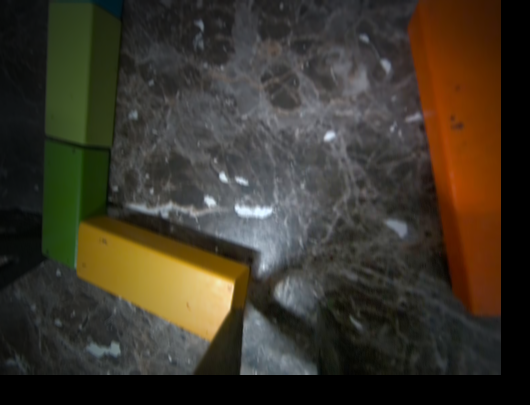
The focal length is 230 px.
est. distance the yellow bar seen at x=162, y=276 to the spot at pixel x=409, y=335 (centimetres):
10.4
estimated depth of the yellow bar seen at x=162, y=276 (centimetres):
10.7
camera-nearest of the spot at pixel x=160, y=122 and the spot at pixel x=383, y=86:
spot at pixel x=383, y=86
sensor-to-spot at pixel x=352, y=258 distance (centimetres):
8.6
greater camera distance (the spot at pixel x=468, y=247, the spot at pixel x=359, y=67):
spot at pixel x=359, y=67
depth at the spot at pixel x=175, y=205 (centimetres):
12.0
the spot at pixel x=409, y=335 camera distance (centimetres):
7.9
